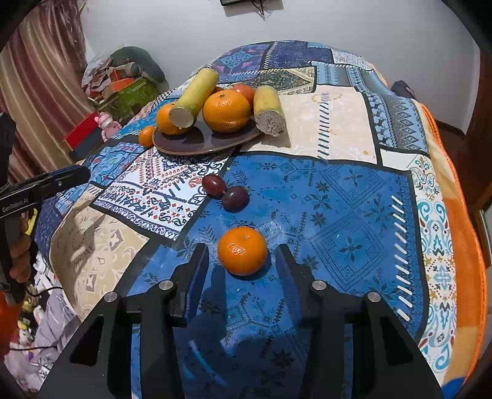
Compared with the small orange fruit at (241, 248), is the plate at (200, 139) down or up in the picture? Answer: up
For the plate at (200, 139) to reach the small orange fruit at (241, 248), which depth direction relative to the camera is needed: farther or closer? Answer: closer
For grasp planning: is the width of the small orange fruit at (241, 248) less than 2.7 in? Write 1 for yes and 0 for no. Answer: 1
